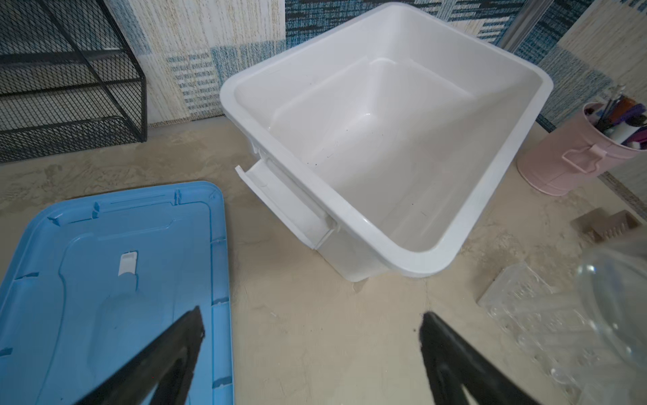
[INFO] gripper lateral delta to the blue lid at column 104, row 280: Left: 248 mm.
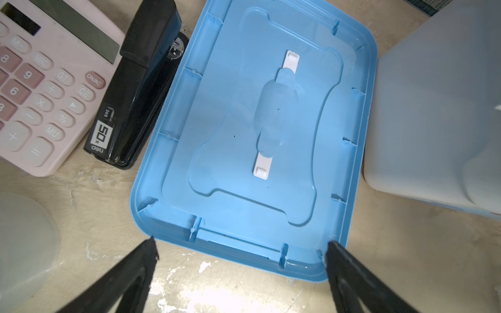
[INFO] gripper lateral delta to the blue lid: Left: 10 mm.
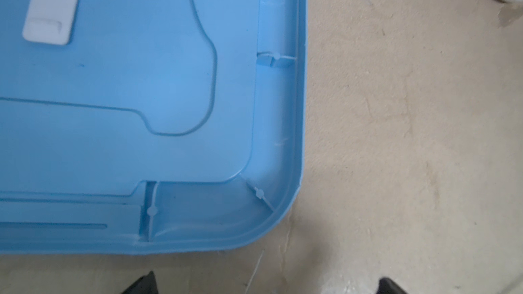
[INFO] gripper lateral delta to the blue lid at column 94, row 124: Left: 78 mm.
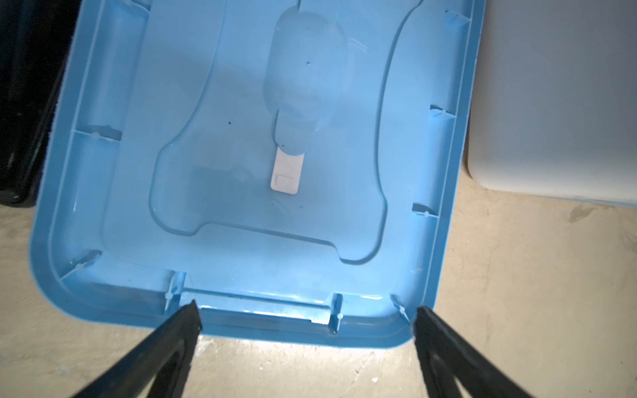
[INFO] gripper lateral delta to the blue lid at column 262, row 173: Left: 27 mm.
